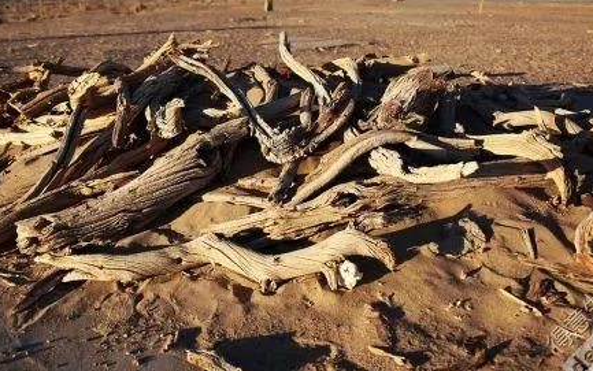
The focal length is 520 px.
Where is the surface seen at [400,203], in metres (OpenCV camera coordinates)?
(0.66, 0.11, 3.38)

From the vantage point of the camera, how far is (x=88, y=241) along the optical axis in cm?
344

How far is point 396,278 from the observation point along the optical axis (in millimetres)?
3086

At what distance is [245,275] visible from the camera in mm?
3202

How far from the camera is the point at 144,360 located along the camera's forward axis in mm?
2732

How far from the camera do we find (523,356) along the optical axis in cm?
262

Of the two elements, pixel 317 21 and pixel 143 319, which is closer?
pixel 143 319

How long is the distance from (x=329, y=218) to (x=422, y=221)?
60 cm

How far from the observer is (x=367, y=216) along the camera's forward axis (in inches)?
129

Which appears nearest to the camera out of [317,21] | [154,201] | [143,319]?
[143,319]

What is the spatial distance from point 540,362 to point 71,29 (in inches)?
746

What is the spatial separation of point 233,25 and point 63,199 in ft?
55.1

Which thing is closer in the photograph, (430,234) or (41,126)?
(430,234)

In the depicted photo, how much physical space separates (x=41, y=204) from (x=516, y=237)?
3183 mm

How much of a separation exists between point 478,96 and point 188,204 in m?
2.94

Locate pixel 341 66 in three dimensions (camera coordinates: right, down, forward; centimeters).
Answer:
(40, -107, 465)

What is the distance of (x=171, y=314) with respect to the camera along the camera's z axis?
3051 mm

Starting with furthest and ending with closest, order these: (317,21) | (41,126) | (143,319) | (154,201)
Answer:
(317,21), (41,126), (154,201), (143,319)

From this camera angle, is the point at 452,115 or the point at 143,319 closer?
the point at 143,319

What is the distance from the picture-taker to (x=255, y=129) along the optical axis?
3723 mm

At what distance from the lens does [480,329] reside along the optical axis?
2.78m

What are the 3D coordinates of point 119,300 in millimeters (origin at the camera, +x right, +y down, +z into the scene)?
(-1076, 698, 3166)

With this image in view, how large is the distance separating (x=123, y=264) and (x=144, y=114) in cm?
140
